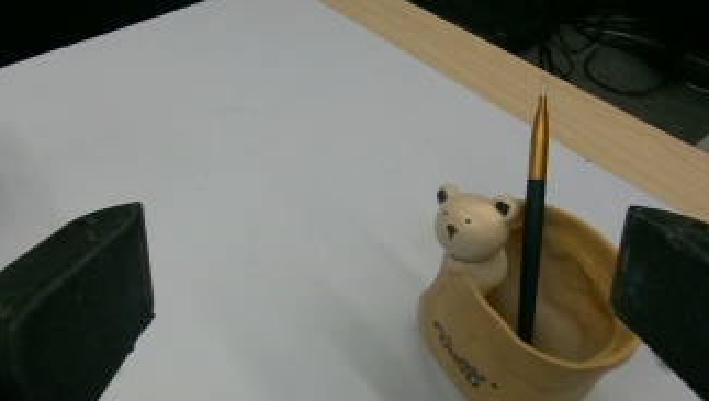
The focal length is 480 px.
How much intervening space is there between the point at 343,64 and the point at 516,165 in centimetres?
18.2

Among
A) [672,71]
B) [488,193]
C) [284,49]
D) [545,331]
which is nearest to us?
[545,331]

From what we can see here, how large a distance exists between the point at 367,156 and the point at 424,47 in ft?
0.64

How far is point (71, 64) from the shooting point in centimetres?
42.8

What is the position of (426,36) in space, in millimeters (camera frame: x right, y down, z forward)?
(76, -173, 498)

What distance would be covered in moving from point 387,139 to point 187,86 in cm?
18.3

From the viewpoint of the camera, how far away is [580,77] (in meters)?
1.61

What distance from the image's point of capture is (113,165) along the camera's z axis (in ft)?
1.12

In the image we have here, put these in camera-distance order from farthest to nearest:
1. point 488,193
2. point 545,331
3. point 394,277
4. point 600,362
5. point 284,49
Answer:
point 284,49, point 488,193, point 394,277, point 545,331, point 600,362

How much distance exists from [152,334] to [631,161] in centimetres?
35.4

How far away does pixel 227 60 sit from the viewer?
433 mm

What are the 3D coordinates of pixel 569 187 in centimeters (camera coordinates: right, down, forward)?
(14.5, -0.9, 32.7)

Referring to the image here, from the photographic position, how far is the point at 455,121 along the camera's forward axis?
373mm

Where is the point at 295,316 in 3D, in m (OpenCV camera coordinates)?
(-0.033, 0.063, 0.261)

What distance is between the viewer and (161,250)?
0.29 meters

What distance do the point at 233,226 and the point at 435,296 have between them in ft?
0.47

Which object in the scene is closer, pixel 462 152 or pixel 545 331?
pixel 545 331

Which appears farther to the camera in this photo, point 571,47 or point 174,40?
point 571,47

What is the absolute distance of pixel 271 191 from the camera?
0.32 metres

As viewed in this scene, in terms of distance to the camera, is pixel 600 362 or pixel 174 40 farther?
pixel 174 40

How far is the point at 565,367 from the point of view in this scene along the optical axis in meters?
0.17

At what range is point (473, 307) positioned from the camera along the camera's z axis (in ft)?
0.61

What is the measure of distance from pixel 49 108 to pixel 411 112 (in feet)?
0.98
